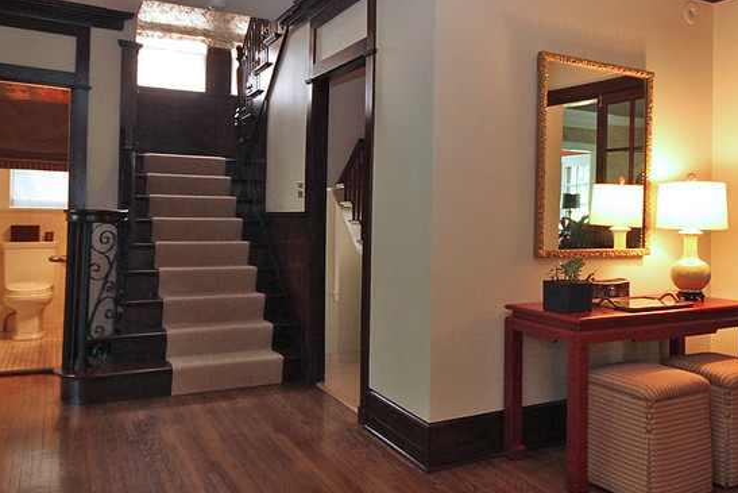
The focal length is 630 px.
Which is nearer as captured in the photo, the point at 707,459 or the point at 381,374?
the point at 707,459

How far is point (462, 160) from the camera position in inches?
121

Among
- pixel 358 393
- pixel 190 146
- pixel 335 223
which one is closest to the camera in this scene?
pixel 358 393

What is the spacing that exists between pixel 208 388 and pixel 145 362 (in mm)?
455

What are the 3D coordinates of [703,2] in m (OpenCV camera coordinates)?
(2.11, -1.54, 3.82)

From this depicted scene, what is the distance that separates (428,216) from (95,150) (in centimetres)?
322

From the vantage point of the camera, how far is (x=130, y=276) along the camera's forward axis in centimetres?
476

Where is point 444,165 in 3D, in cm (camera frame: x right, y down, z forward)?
(37, -39, 303)

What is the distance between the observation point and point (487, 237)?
10.4ft

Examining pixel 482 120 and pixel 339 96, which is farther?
pixel 339 96

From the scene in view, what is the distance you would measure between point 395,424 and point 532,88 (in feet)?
6.15

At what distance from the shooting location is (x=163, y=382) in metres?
4.25

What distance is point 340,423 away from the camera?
12.2ft

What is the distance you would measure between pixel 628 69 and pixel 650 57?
254 millimetres

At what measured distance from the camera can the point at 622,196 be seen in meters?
3.49

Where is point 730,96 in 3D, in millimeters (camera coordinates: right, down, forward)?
(2250, -932, 3783)

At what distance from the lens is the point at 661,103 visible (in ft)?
12.1

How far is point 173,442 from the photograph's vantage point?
3.40 metres

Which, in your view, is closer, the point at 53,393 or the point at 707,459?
the point at 707,459

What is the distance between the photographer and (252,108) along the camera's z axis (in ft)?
19.9

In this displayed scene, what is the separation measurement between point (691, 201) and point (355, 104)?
10.8 feet

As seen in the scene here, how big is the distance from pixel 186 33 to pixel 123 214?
65.0 inches

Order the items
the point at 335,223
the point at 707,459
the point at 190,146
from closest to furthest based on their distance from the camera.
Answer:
the point at 707,459 → the point at 335,223 → the point at 190,146
